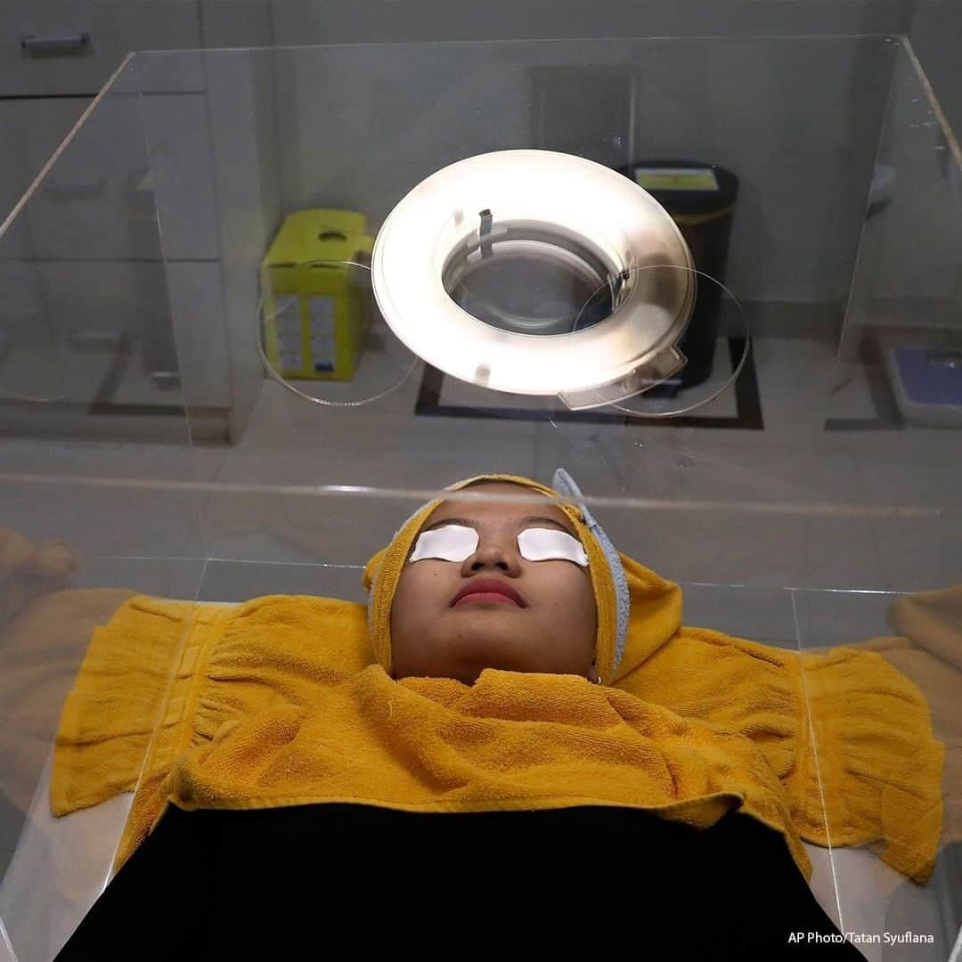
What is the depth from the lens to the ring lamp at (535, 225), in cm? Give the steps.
Edge pixels: (370, 282), (697, 282)
True size across the line of sight ≈ 33.7 cm
Apparent size = 697 - 370 = 327 px
Focal length ≈ 1190 px
Depth = focal length * true size / apparent size = 1190 * 33.7 / 327 = 122.6 cm
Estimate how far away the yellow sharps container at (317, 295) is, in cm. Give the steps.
Edge pixels: (319, 208), (313, 381)
True size across the line of sight ≈ 18.1 cm
Apparent size = sqrt((319 - 313)^2 + (381 - 208)^2) = 173 px
Depth = focal length * true size / apparent size = 1190 * 18.1 / 173 = 124.5 cm
